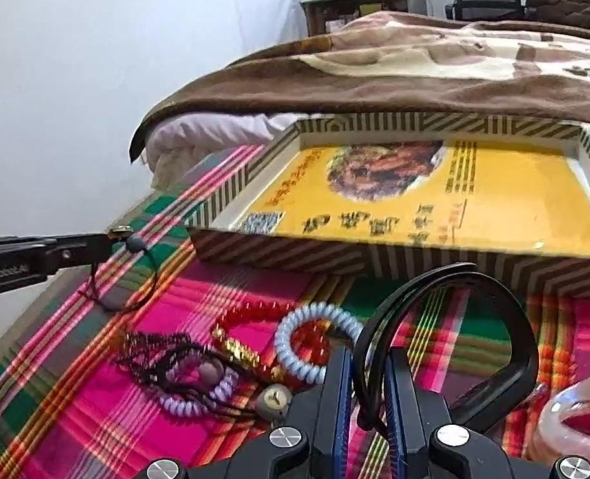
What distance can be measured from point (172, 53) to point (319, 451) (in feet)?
6.02

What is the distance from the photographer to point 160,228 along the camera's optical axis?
396 millimetres

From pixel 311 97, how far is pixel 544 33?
131.9 cm

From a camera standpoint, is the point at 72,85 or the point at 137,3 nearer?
the point at 72,85

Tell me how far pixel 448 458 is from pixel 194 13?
198.1 centimetres

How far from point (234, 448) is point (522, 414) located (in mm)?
145

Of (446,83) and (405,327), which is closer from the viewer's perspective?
(405,327)

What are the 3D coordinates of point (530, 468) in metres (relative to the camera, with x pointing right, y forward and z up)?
(0.045, 0.059, -0.045)

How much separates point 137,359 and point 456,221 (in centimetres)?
25.1

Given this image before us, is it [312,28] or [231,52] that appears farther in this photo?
[312,28]

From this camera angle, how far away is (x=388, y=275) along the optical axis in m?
0.25

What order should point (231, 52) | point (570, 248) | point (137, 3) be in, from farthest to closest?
point (231, 52), point (137, 3), point (570, 248)

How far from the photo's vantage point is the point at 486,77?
30.12 inches

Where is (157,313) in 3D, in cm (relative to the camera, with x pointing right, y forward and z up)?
(-10.6, 28.7, -5.4)

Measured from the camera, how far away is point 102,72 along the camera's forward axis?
1.31 metres

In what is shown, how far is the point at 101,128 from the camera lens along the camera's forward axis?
4.466 feet

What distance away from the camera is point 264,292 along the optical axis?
27.8cm

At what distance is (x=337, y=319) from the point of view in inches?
8.90

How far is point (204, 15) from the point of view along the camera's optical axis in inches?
66.01

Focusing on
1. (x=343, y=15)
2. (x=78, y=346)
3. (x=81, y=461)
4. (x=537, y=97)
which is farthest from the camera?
(x=343, y=15)

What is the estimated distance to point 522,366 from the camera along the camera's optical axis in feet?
0.38

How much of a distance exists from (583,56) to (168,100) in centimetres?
125.1

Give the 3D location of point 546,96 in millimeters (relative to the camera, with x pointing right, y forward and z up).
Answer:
(488, 645, 299)
